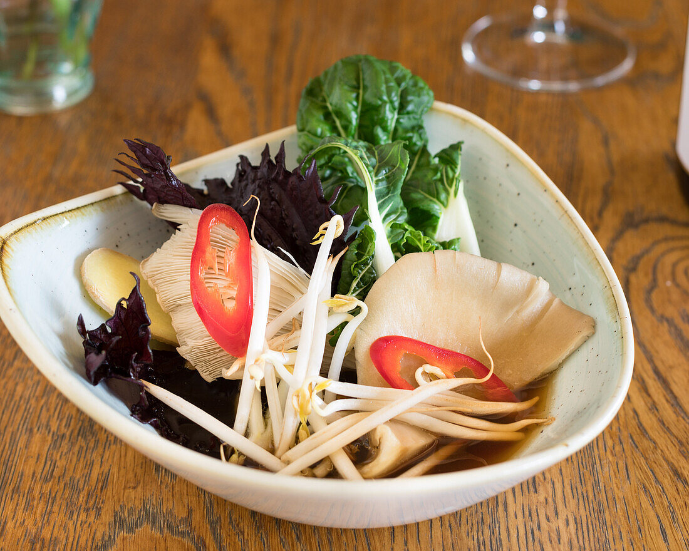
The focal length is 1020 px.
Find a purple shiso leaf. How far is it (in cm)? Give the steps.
Position in the image: (261, 180)
Edges: (116, 159), (348, 228)
Apparent span = √((348 - 116)² + (228 - 159)²) = 242 px
True span ≈ 7.4 cm
Distance from the camera = focal length × true span / apparent span = 1020 × 7.4 / 242 = 31.2 cm
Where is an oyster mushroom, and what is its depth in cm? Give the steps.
Position in the image: (458, 310)
Edges: (367, 302), (592, 330)
Apparent span = √((592 - 367)² + (330 - 302)²) = 227 px
True span ≈ 6.4 cm
Distance from the camera = focal length × true span / apparent span = 1020 × 6.4 / 227 = 28.8 cm
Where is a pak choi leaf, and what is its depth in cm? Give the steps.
Position in the image: (364, 104)
Edges: (298, 109), (432, 102)
Apparent span = √((432 - 298)² + (109 - 102)²) = 134 px
True span ≈ 4.5 cm
Distance from the camera = focal length × true span / apparent span = 1020 × 4.5 / 134 = 34.3 cm
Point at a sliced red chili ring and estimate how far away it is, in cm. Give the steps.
Position in the image: (433, 357)
Edges: (370, 349), (516, 397)
Apparent span = √((516 - 370)² + (397 - 349)²) = 154 px
True span ≈ 4.3 cm
Distance from the camera = focal length × true span / apparent span = 1020 × 4.3 / 154 = 28.5 cm
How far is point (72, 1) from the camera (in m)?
0.436
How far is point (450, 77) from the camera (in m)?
0.484
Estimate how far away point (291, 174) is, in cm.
31.2
